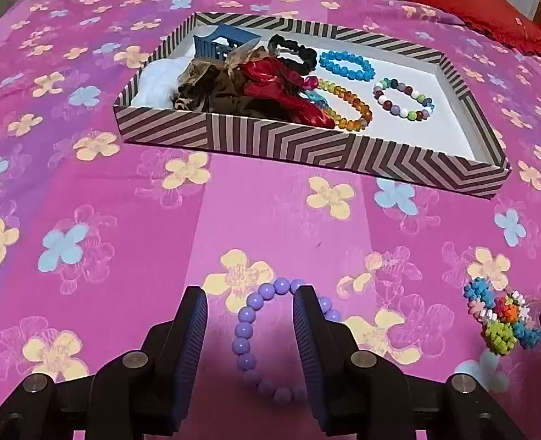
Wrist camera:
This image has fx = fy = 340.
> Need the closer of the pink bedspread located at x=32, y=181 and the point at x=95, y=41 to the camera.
The pink bedspread located at x=32, y=181.
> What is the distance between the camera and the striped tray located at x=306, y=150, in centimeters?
25 cm.
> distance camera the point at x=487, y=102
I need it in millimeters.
373 mm.
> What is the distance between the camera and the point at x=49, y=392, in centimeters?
6 cm.
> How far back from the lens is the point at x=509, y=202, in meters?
0.26 m.
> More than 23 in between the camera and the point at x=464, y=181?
No.
